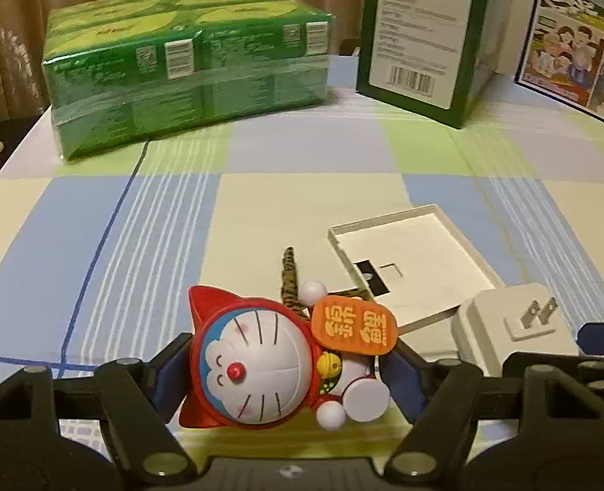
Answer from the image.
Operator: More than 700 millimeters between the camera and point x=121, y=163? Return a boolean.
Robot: false
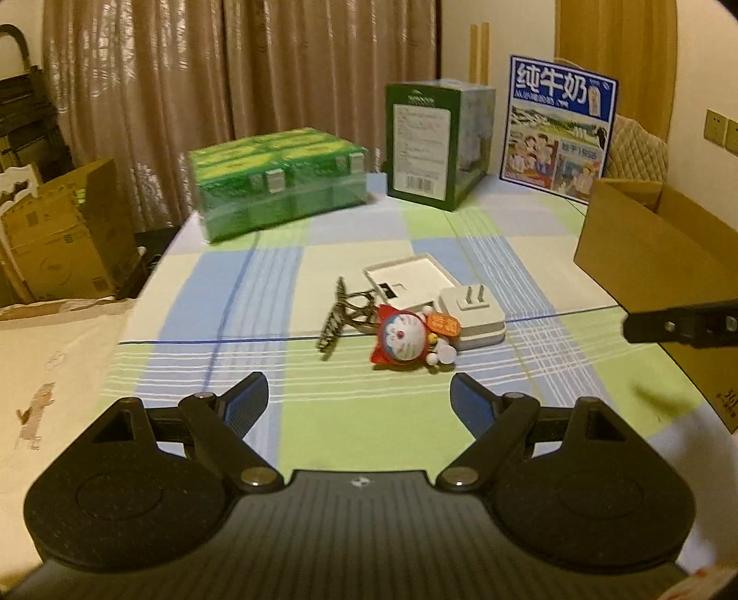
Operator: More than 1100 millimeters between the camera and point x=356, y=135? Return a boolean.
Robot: true
